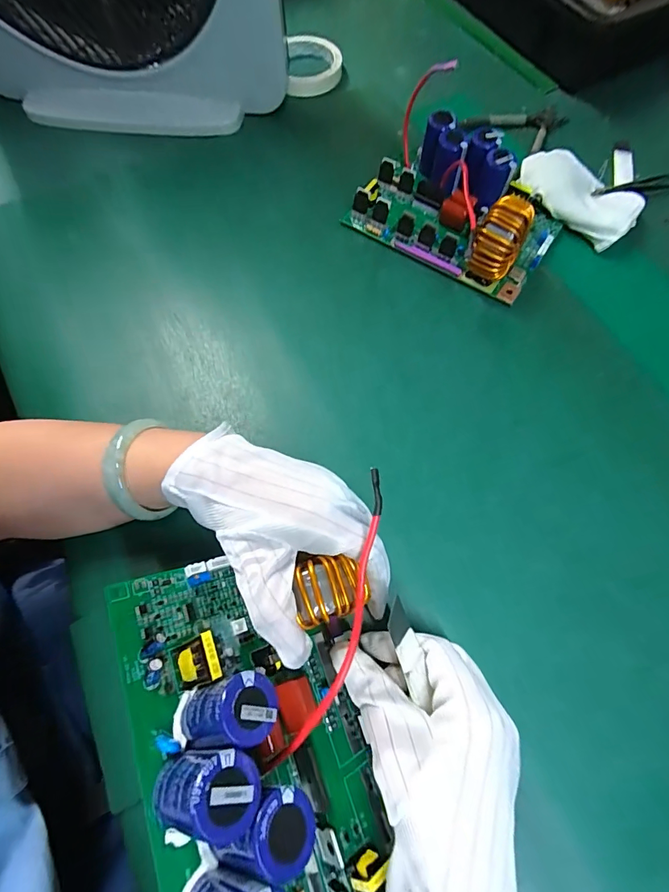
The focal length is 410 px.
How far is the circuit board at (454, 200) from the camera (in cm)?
40.9
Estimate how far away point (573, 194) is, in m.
0.43
